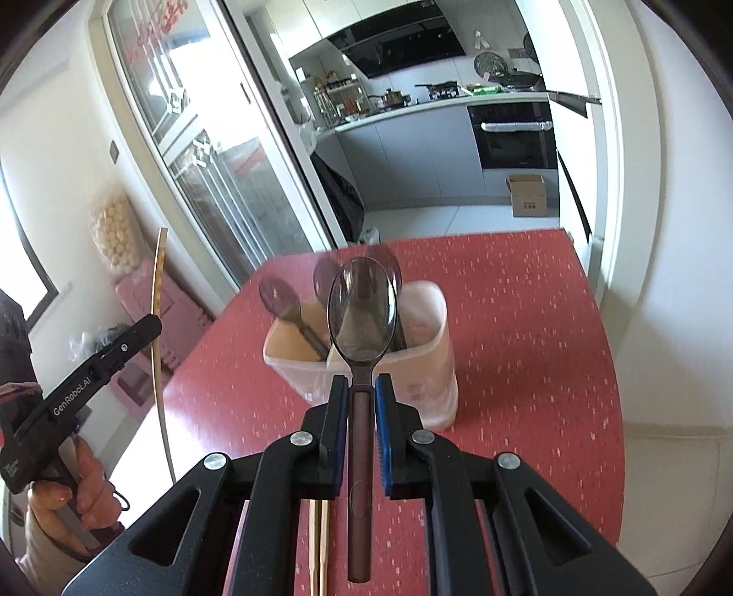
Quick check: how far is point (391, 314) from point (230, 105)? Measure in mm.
714 mm
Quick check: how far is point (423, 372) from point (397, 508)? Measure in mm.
139 mm
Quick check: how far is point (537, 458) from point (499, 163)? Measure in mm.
1830 mm
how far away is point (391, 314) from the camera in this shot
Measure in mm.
125 mm
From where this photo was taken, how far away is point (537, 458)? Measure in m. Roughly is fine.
0.20 m
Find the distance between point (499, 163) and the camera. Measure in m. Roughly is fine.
1.47 m
